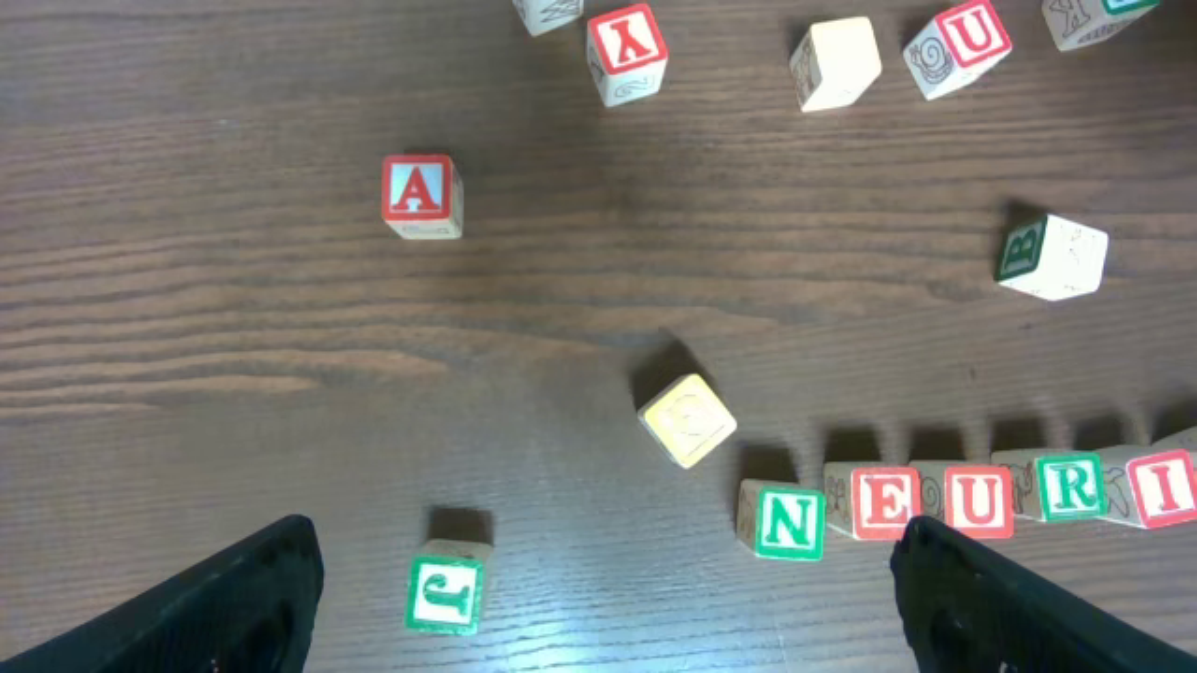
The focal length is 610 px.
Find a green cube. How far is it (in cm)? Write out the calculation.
Position in the image: (1074, 501)
Opposite edges: (1040, 491), (1104, 483)
Span in the image = sqrt((1104 - 1040)^2 + (491 - 483)^2) = 64 px
Real span ≈ 2.7 cm
Distance from the camera = focal length * real span / span in the image = 610 * 2.7 / 64 = 25.7 cm
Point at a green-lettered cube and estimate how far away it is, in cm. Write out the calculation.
Position in the image: (446, 591)
Opposite edges: (409, 583), (485, 591)
Span in the image = sqrt((485 - 409)^2 + (591 - 583)^2) = 76 px
Real span ≈ 3.1 cm
Distance from the camera = focal length * real span / span in the image = 610 * 3.1 / 76 = 24.9 cm
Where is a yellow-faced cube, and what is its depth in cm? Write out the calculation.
Position in the image: (687, 419)
Opposite edges: (665, 391), (712, 450)
Span in the image = sqrt((712 - 665)^2 + (450 - 391)^2) = 75 px
Real span ≈ 3.2 cm
Distance from the camera = focal length * real span / span in the image = 610 * 3.2 / 75 = 26.0 cm
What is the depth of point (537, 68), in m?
0.31
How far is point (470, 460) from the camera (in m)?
0.28
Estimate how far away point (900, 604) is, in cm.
9.1
